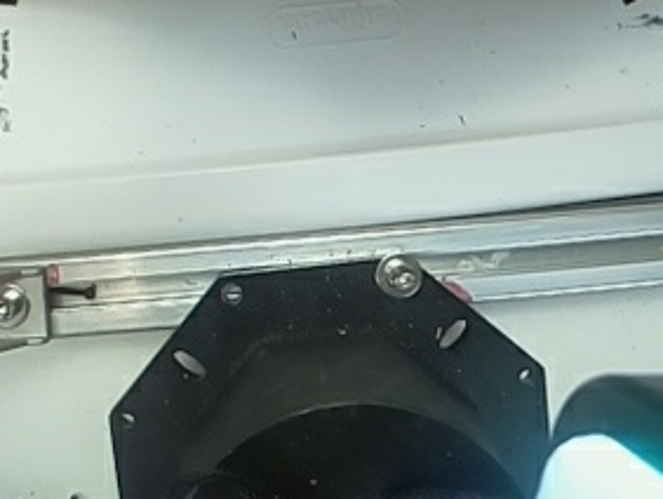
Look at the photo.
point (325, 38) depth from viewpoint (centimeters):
28
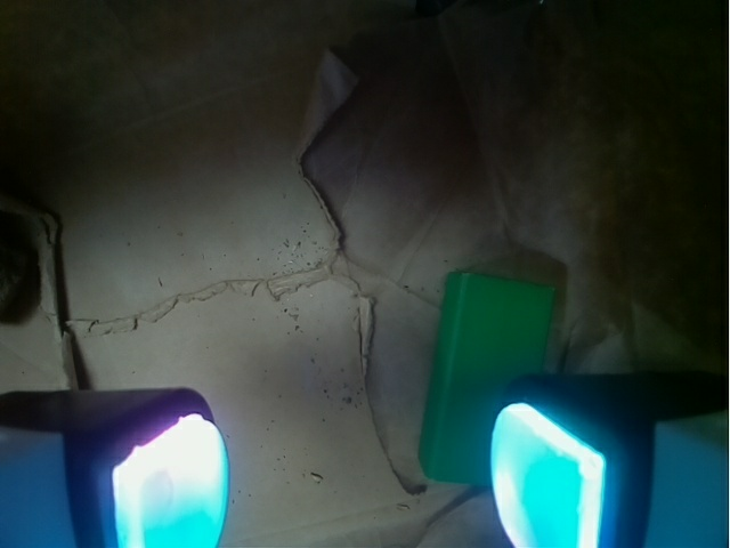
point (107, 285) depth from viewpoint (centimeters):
15
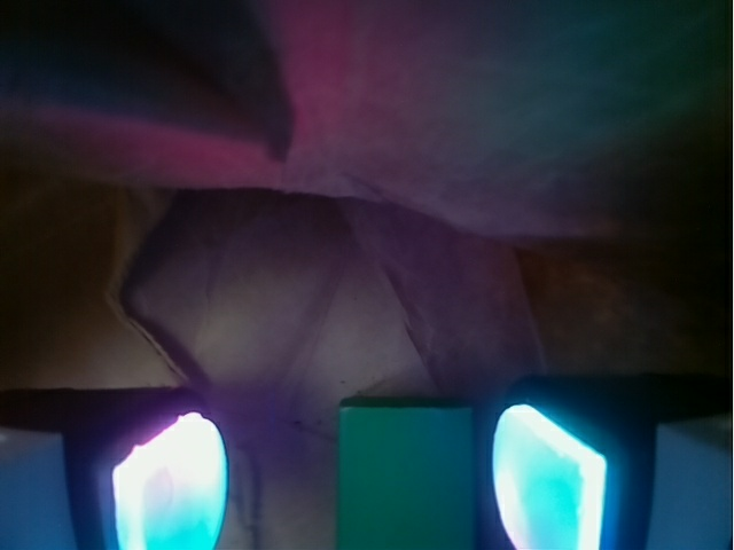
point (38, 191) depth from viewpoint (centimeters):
12
